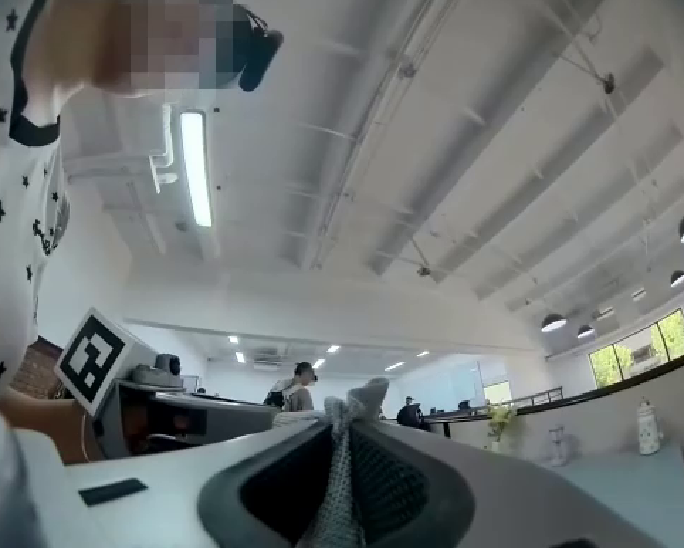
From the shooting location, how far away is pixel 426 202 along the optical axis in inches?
113.46

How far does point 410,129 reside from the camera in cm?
212.7

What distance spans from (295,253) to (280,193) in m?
1.088

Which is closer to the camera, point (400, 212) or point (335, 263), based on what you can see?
point (400, 212)

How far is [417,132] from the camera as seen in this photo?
2.152 meters

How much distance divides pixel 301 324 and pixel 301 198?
1.723m

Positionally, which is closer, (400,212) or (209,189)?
(209,189)

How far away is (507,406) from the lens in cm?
76.0

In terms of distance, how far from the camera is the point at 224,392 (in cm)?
476.3

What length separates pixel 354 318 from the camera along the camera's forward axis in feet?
10.861

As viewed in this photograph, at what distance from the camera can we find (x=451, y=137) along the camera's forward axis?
7.132 feet

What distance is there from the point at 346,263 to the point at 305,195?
1.595 m

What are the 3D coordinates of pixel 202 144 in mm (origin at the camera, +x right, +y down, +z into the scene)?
(-1053, -1026, 1387)

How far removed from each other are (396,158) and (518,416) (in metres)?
2.673

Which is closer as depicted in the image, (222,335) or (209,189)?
(209,189)

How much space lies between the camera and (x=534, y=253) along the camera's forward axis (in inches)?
141.35

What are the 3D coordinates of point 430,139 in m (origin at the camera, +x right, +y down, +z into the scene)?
(0.997, -1.578, 2.219)
